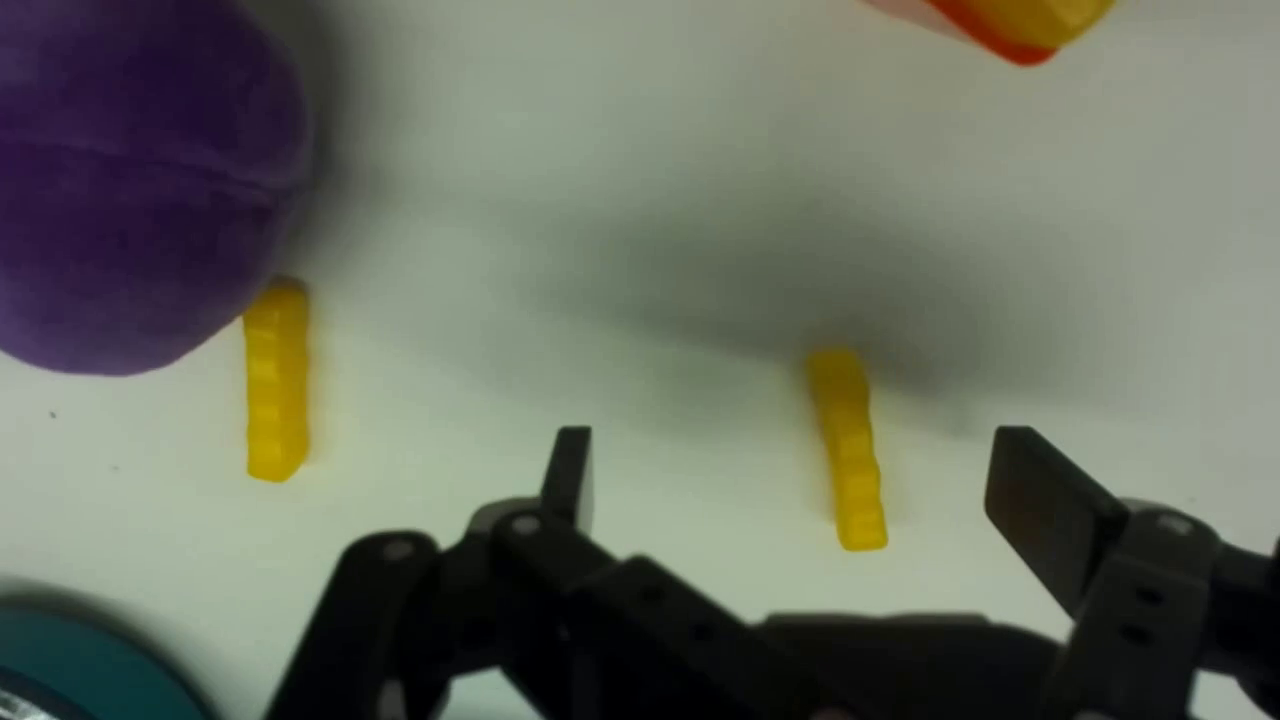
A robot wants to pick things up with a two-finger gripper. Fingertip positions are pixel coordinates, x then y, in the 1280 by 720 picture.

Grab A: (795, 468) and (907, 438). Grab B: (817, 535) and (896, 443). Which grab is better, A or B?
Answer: A

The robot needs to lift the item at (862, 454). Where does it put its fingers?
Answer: [[782, 472], [923, 452]]

